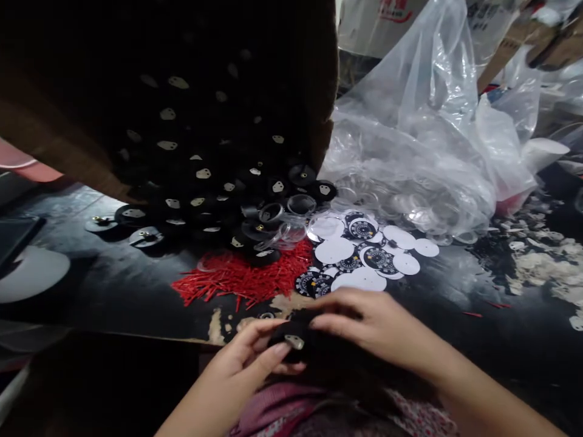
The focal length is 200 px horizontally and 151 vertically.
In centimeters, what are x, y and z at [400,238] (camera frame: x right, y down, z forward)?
(19.6, 4.9, 32.4)

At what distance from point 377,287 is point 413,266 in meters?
0.08

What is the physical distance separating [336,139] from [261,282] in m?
0.34

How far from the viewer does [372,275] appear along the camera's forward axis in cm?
28.4

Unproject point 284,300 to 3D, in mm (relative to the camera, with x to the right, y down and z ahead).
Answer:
(-9, 152, 277)

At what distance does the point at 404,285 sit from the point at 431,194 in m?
0.23

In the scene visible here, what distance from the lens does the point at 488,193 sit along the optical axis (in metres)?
0.26

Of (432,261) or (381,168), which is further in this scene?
(381,168)

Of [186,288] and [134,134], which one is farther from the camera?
[134,134]

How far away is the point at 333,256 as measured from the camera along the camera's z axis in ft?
0.98

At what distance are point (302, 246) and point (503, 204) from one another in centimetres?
38.7

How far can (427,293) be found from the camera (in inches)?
10.37

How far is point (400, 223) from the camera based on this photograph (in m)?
0.35

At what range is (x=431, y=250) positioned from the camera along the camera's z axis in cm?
30.9

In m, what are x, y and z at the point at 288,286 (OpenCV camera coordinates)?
(-0.003, 0.127, 0.278)

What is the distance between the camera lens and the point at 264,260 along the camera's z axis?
29.1 cm

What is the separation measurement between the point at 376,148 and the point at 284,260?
35.4 cm

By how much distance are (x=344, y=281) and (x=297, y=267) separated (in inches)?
2.94

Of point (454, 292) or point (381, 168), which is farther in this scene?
point (381, 168)

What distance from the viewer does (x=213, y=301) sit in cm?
28.4

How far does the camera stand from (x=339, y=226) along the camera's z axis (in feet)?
1.06
